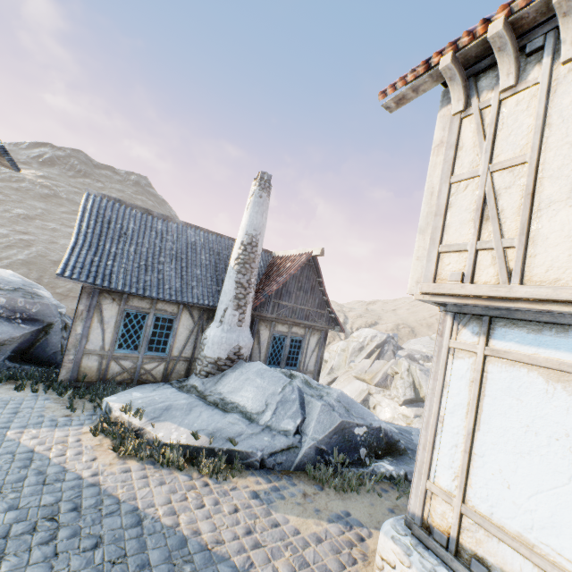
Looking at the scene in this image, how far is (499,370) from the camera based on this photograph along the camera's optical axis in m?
3.26

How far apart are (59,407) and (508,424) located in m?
8.97

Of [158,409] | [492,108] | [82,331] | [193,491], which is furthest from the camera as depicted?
[82,331]

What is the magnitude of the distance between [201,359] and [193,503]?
16.0ft

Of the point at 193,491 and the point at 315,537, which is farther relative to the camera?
the point at 193,491

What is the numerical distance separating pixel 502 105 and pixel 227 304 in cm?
817

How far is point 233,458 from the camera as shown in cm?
612

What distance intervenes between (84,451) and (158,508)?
84.2 inches

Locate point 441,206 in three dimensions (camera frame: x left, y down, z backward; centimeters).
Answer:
(-199, -102, -364)

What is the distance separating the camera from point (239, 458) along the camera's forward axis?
6.09m

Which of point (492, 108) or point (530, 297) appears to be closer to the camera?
point (530, 297)

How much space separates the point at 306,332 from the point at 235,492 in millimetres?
7290

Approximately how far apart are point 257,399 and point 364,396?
28.0 m

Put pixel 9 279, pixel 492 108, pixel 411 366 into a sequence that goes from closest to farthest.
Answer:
pixel 492 108 → pixel 9 279 → pixel 411 366

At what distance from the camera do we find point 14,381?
7.89m

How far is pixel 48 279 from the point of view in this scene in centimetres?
3550

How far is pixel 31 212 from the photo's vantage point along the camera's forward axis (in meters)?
53.6

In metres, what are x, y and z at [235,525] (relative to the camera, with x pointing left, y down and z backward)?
(0.79, 3.75, -4.46)

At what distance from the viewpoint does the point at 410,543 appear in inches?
138

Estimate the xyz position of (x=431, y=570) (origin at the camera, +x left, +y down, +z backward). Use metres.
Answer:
(-1.64, 3.22, -3.23)

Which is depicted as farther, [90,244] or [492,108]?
[90,244]

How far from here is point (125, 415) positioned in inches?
263

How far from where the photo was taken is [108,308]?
28.2 ft
